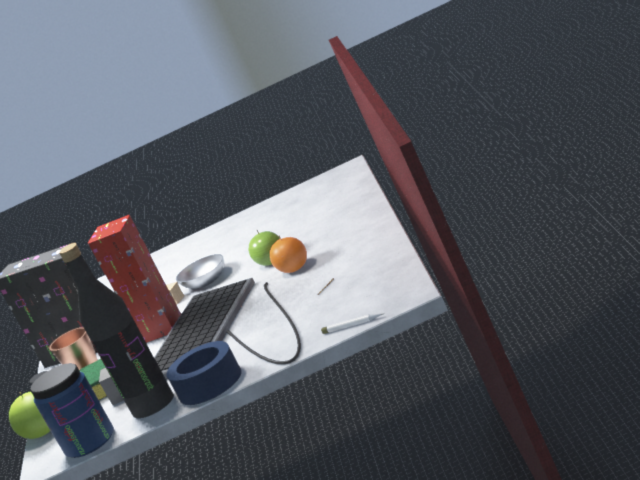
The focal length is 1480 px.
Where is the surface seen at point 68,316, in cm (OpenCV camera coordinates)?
(-46.3, 14.1, 272.6)

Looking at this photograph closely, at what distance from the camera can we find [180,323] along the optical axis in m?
2.65

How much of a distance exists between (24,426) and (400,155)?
0.78 metres

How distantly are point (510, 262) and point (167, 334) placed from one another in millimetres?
1541

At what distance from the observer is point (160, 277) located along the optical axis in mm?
2697

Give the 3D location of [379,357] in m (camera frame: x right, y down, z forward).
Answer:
(0.153, 0.303, 3.812)

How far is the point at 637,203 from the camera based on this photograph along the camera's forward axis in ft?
13.06

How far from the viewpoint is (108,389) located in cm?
247.9

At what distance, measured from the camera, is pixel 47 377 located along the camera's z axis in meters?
2.36

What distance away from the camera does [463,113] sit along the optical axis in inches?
209.73

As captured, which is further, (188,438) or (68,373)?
(188,438)

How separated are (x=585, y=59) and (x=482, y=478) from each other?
2553 millimetres

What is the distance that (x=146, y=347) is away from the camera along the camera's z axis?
7.799ft

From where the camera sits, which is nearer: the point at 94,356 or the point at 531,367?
the point at 94,356

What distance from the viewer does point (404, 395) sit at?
3563 mm

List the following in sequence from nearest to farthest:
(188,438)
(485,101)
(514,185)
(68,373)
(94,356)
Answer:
1. (68,373)
2. (94,356)
3. (188,438)
4. (514,185)
5. (485,101)

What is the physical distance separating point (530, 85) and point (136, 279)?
2928mm
